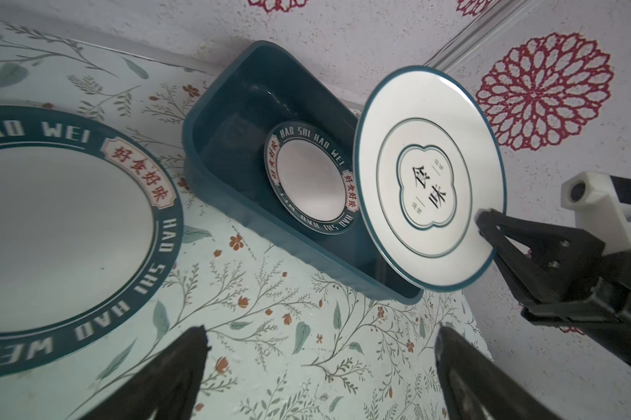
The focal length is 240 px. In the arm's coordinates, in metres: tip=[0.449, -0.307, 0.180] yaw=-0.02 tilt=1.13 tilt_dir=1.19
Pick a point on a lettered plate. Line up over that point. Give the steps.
Lettered plate: at (308, 163)
Spot straight below the gripper: (197, 351)
Offset right in the picture ~ 0.101 m
Offset up in the picture ~ 0.239 m
Picture right, in the arm's axes = (cos(yaw), sin(yaw)) = (cos(-0.02), sin(-0.02)) = (1.000, -0.020)
Picture up, in the arm's axes = (-sin(yaw), cos(yaw)) = (0.020, 1.000)
Move = offset right * picture right + offset up * picture up = 0.101 * (1.000, -0.020) + 0.239 * (0.020, 1.000) = (0.106, 0.237) m
Goal = tip + move = (0.449, -0.307) + (0.106, 0.237) = (0.555, -0.070) m
Length of the move = sqrt(0.106**2 + 0.237**2) = 0.260 m
Lined up already (within 0.02 m)? 0.260 >= 0.02, so no
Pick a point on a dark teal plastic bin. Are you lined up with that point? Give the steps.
Dark teal plastic bin: at (264, 91)
Spot straight below the gripper: (197, 351)
Offset right in the picture ~ 0.014 m
Offset up in the picture ~ 0.327 m
Picture right, in the arm's axes = (cos(yaw), sin(yaw)) = (cos(-0.02), sin(-0.02)) = (1.000, -0.020)
Picture up, in the arm's axes = (-sin(yaw), cos(yaw)) = (0.020, 1.000)
Move = offset right * picture right + offset up * picture up = 0.014 * (1.000, -0.020) + 0.327 * (0.020, 1.000) = (0.021, 0.327) m
Goal = tip + move = (0.449, -0.307) + (0.021, 0.327) = (0.470, 0.020) m
Length of the move = sqrt(0.021**2 + 0.327**2) = 0.328 m
Lined up (within 0.02 m)? 0.328 >= 0.02, so no
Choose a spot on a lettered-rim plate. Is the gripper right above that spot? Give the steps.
Lettered-rim plate: at (291, 130)
Spot straight below the gripper: (197, 351)
Offset right in the picture ~ 0.063 m
Offset up in the picture ~ 0.277 m
Picture right, in the arm's axes = (cos(yaw), sin(yaw)) = (cos(-0.02), sin(-0.02)) = (1.000, -0.020)
Picture up, in the arm's axes = (-sin(yaw), cos(yaw)) = (0.020, 1.000)
Move = offset right * picture right + offset up * picture up = 0.063 * (1.000, -0.020) + 0.277 * (0.020, 1.000) = (0.069, 0.276) m
Goal = tip + move = (0.449, -0.307) + (0.069, 0.276) = (0.518, -0.031) m
Length of the move = sqrt(0.069**2 + 0.276**2) = 0.284 m
Lined up (within 0.02 m)? 0.284 >= 0.02, so no
